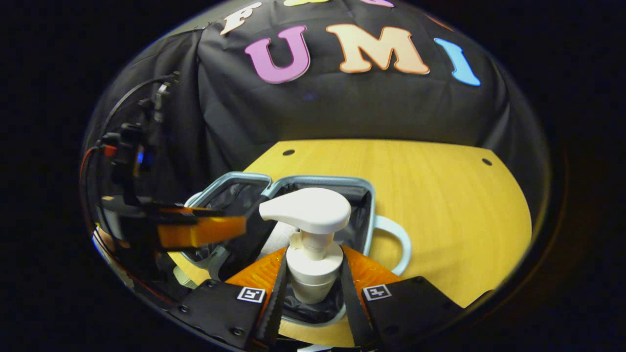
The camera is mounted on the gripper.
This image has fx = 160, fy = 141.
estimated 3D distance, the suitcase seen at column 371, row 210 to point column 420, row 175: 0.293 meters.
range point column 230, row 87 to point column 234, row 247: 0.800 meters.
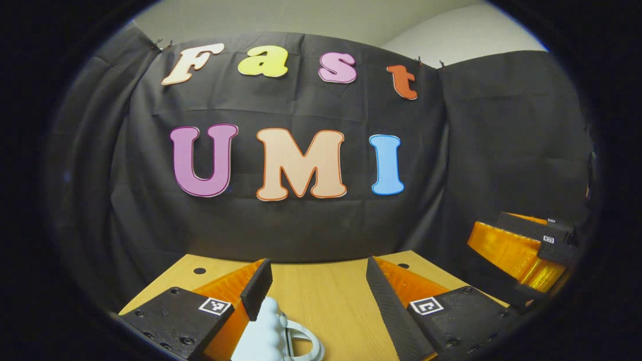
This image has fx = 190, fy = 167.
estimated 3D distance, point column 249, row 233 to the wooden table seen at column 332, row 294: 0.397 meters.
range point column 311, row 192 to point column 369, row 313: 0.509 meters.
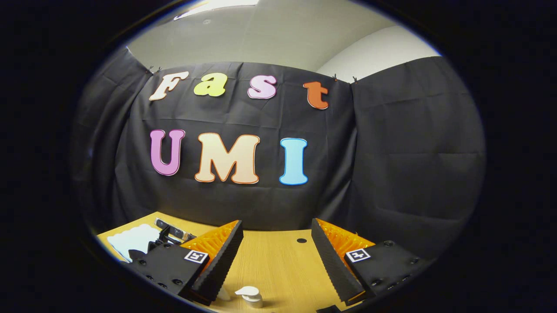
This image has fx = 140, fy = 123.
estimated 3D distance, point column 171, row 134 to point column 176, row 130: 0.041 meters.
range the table seen at column 278, row 260 to point column 311, row 256: 0.165 meters.
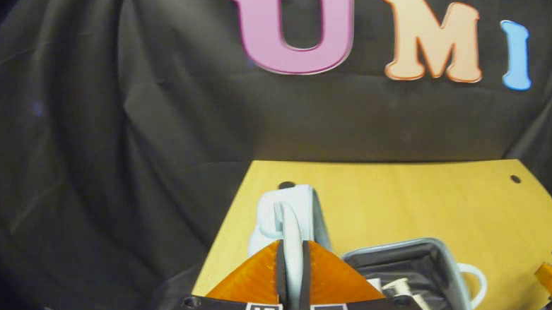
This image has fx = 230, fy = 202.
estimated 3D distance, point column 317, row 83 to point column 248, row 109: 0.210 meters.
range point column 480, row 128 to point column 309, row 112: 0.612 meters.
